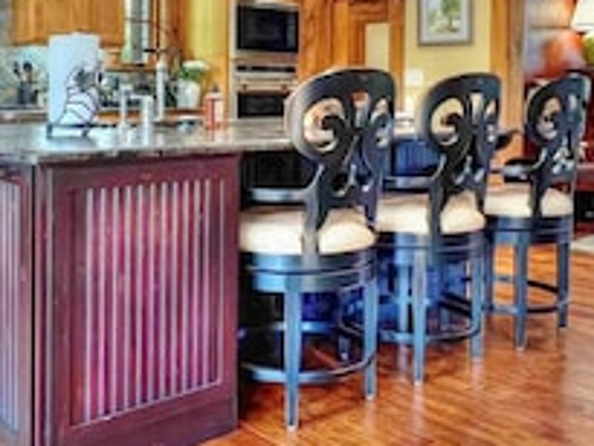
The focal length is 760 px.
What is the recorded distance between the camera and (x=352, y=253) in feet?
8.30

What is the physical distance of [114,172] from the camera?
80.1 inches

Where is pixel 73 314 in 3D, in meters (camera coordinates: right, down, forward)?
(-0.59, 0.23, 2.04)

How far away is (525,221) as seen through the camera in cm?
316

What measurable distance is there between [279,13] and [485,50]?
1919 millimetres

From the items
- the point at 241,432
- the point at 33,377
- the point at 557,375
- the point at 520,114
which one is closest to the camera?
the point at 33,377

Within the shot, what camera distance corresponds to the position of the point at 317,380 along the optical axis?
2618 mm

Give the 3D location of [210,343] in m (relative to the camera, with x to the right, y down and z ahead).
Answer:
(-0.26, 0.35, 2.37)

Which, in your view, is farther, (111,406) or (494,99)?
(494,99)

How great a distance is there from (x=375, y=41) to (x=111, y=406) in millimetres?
5996

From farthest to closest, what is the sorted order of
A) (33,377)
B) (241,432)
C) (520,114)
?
(520,114), (241,432), (33,377)

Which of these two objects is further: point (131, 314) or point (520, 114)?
point (520, 114)

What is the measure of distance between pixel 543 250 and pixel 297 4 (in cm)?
290

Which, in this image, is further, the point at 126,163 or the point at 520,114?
the point at 520,114

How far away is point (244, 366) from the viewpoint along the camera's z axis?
2721 mm

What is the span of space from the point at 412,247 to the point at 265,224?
0.64 meters

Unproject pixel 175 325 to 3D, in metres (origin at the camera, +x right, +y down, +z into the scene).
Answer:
(-0.35, 0.28, 2.27)

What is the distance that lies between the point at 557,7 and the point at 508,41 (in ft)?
4.00

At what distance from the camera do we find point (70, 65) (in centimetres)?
251

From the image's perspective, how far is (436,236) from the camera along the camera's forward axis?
2.83 metres

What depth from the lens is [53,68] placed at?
98.5 inches

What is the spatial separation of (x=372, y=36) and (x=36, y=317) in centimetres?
611

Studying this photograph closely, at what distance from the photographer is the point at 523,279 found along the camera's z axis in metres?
3.23
